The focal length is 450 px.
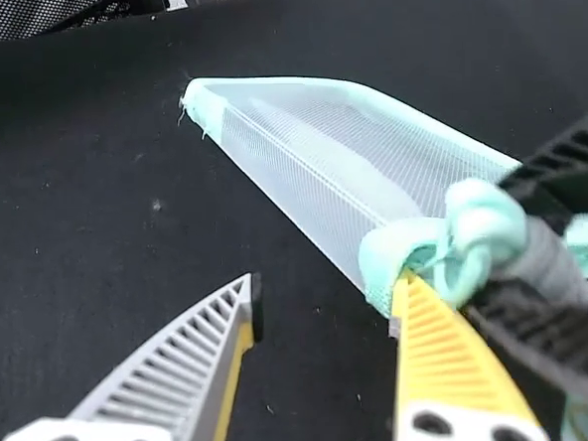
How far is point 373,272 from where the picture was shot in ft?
0.41

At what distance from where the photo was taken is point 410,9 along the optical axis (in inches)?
14.50

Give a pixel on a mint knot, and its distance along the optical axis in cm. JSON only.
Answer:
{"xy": [476, 234], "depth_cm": 8.4}

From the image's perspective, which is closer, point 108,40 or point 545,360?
point 545,360

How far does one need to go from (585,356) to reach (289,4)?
36.6 centimetres

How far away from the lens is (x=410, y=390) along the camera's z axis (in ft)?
0.26

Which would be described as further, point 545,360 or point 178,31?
point 178,31

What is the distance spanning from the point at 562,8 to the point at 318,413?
14.60 inches

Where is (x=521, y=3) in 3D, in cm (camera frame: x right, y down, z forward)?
(18.8, -17.9, 37.3)

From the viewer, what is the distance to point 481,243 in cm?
8.4

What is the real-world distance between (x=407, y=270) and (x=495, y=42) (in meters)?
0.30

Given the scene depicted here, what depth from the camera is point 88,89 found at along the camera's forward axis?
32.1cm

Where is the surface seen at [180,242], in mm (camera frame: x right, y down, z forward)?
(-66, 13, 261)

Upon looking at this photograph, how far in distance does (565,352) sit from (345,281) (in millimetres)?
184

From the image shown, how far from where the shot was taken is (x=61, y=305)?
242mm

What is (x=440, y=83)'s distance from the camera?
0.33 m

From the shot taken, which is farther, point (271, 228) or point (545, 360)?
point (271, 228)

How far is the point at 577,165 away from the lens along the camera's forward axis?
8.3cm
